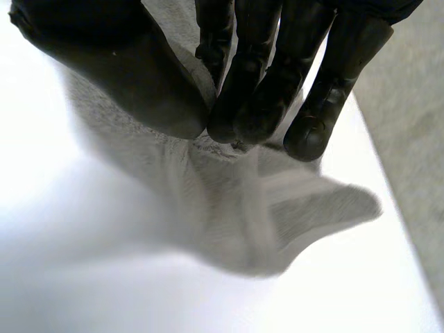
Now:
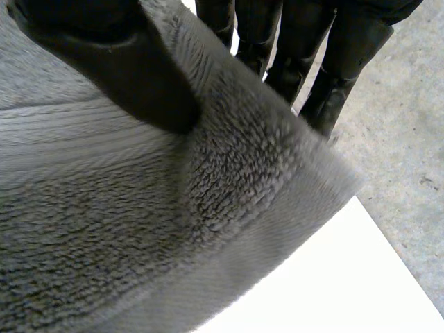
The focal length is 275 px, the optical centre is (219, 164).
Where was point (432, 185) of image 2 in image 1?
out of view
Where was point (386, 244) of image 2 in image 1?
out of view
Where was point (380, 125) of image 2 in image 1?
out of view
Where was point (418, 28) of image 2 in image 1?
out of view
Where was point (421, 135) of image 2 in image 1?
out of view
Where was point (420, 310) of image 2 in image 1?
out of view
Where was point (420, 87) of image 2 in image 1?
out of view
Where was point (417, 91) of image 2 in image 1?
out of view
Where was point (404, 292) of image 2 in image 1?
out of view
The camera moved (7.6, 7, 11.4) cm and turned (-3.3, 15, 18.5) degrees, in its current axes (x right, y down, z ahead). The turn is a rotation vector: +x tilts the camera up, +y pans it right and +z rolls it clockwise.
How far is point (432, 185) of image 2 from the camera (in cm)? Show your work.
In image 1: out of view, so can't triangulate
Estimated depth ≈ 43.4 cm
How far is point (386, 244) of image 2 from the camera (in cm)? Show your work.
In image 1: out of view, so can't triangulate
Estimated depth ≈ 46.7 cm
